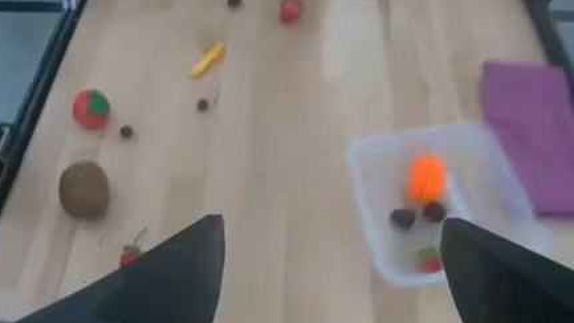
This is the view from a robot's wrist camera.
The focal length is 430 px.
Quick one: depth of the spot at (84, 293)? Tell me briefly.
2.6 inches or so.
the depth at the spot at (257, 282)? Tell me briefly.
18.2 inches, roughly.
what depth is the spot at (511, 68) at
Tell me briefly.
Around 23.1 inches.
Which one is farther, camera-wise: the spot at (4, 65) or the spot at (96, 189)? Tell me briefly.
I'd go with the spot at (4, 65).
Order the spot at (112, 305) and the spot at (277, 29) by distance to the camera: which is closest? Tell me briefly.
The spot at (112, 305) is closer to the camera.
